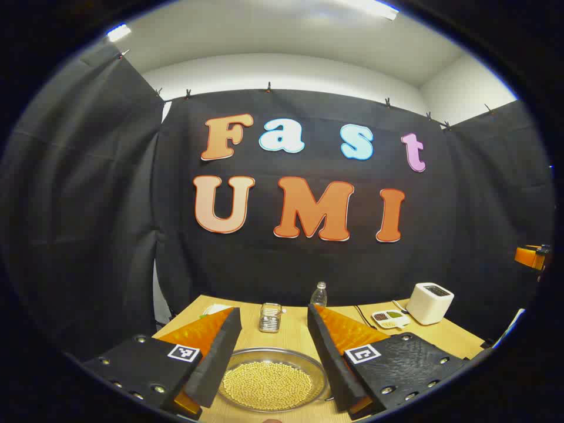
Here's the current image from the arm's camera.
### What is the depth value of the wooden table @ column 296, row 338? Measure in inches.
approximately 19.8 in

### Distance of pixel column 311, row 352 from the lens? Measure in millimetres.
approximately 420 mm

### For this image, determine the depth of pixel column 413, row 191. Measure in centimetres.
approximately 81.4 cm

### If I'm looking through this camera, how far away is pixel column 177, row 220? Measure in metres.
approximately 0.859 m

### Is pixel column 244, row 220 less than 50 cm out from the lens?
no

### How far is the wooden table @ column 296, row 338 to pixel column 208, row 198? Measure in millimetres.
approximately 783 mm

